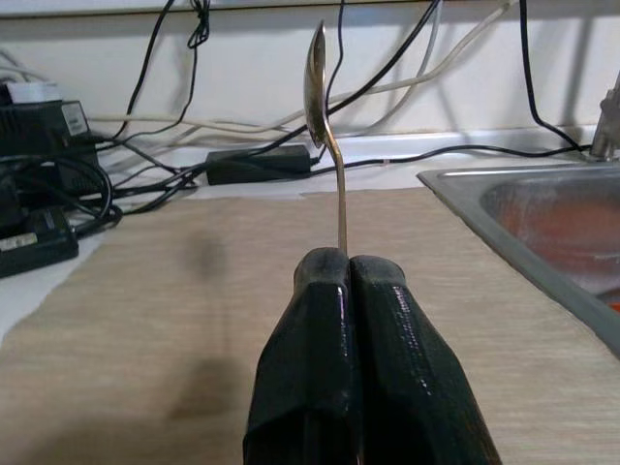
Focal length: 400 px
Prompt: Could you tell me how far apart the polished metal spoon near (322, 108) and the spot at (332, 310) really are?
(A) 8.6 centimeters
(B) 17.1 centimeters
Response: A

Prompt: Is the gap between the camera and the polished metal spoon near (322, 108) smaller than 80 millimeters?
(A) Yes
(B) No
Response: B

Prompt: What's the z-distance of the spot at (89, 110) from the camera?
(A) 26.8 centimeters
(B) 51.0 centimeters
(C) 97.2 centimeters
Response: B

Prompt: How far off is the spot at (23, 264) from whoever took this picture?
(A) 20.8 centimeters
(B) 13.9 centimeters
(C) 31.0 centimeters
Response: C

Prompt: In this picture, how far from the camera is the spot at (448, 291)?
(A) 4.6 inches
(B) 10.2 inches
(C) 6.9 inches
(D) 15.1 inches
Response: B

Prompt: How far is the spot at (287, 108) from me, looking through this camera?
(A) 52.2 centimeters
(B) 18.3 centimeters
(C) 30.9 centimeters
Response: A

